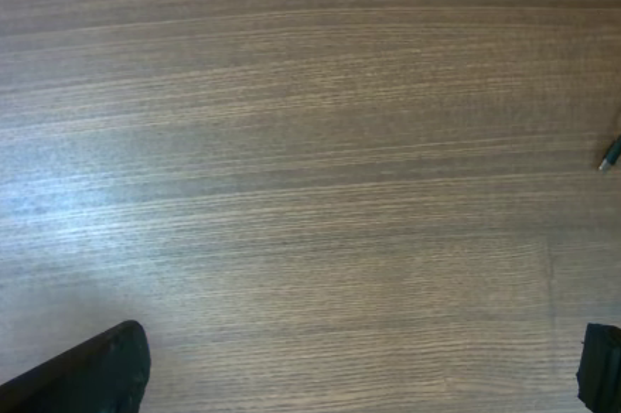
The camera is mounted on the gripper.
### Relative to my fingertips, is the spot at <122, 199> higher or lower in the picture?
higher

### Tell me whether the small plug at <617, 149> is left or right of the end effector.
right

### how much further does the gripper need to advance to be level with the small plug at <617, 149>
approximately 23.0 cm

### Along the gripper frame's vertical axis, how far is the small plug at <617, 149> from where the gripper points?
down by 4.3 cm

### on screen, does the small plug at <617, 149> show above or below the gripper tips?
above

